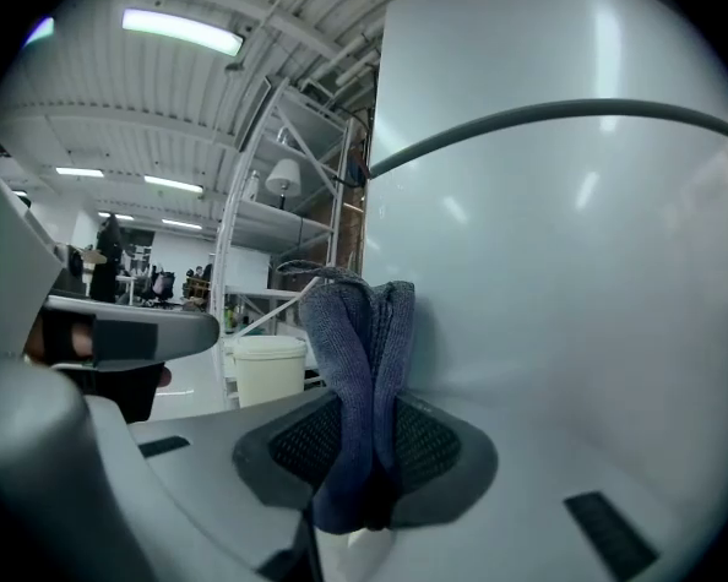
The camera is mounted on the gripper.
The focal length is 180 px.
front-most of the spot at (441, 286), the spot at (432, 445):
spot at (432, 445)
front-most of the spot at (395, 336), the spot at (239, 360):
spot at (395, 336)
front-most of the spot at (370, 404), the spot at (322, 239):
spot at (370, 404)
